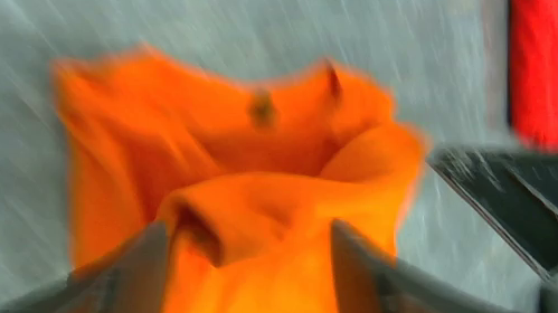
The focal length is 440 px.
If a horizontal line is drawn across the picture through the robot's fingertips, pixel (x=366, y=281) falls below it.
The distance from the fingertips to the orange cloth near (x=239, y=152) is 115 mm.
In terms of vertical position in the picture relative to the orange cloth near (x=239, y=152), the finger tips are further down.
